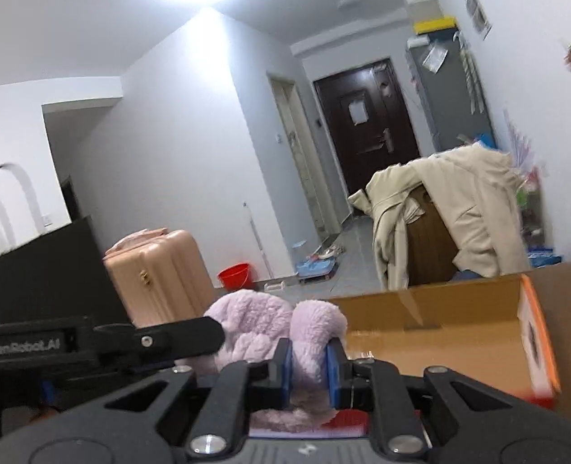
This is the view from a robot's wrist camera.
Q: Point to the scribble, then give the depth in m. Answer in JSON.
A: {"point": null, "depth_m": null}
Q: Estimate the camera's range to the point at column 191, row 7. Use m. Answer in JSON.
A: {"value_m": 2.50}
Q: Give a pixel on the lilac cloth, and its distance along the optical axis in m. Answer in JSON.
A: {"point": [263, 325], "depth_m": 0.17}
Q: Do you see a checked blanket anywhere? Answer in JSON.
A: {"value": false}
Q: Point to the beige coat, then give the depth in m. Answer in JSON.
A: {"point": [457, 212], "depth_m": 0.98}
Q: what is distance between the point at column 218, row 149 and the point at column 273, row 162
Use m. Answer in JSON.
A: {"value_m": 0.54}
